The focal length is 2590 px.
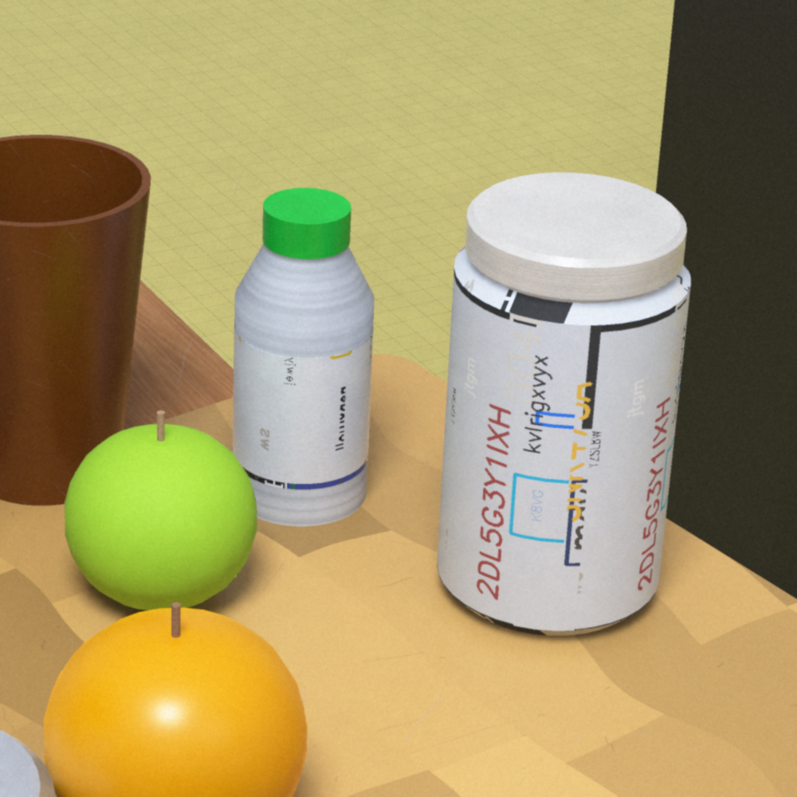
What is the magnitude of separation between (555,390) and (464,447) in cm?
4.5

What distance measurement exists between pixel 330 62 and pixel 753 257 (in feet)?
4.096

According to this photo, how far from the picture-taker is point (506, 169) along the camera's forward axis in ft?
9.428

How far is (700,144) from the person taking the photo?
2.008m

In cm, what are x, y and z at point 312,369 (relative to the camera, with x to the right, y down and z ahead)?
(-2.9, -1.0, 88.1)

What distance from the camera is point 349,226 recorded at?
878 mm

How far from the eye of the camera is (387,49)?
3.184 metres

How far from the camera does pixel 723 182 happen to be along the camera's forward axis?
6.533 ft

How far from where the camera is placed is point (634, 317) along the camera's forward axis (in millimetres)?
799

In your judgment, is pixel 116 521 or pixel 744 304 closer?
pixel 116 521

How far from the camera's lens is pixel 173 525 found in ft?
2.707

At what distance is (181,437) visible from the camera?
845mm

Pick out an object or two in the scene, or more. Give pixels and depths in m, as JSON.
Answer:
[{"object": "jar", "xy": [562, 401], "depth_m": 0.808}]

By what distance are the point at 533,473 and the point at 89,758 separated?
186mm

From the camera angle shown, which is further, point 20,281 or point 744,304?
point 744,304

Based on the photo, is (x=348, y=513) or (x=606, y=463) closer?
(x=606, y=463)

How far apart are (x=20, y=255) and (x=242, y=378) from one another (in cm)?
9.1

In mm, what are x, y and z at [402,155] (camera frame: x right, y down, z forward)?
(5, -273, 2897)
